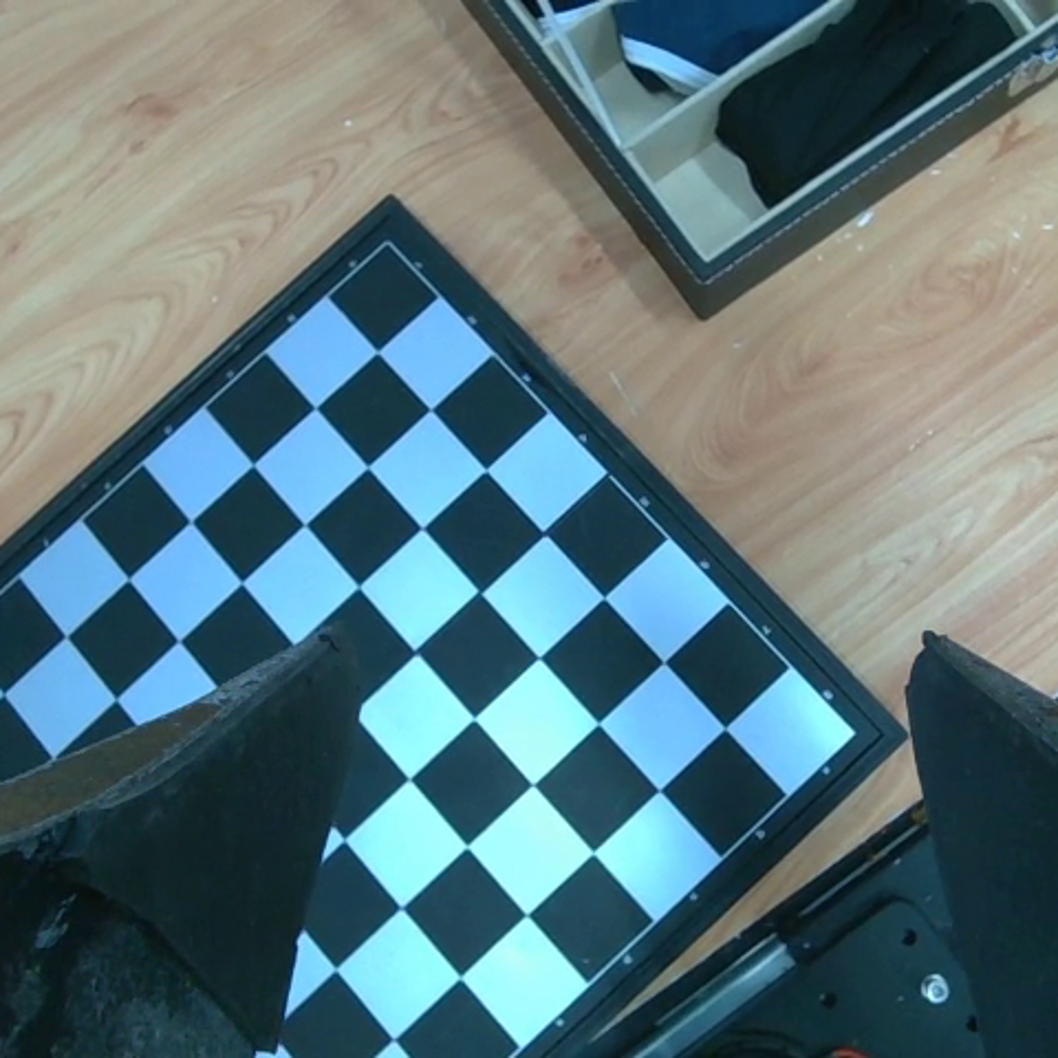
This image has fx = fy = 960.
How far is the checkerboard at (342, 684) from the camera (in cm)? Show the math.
Actual size ≈ 30.5 cm
Opposite edges: (120, 450), (625, 982)
Size in the image = √((625 - 120)² + (982 - 450)²) = 734 px
Depth = focal length · actual size / size in the image = 960 · 30.5 / 734 = 39.9 cm
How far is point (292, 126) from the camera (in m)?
0.44
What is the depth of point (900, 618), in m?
0.40
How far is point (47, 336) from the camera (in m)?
0.44
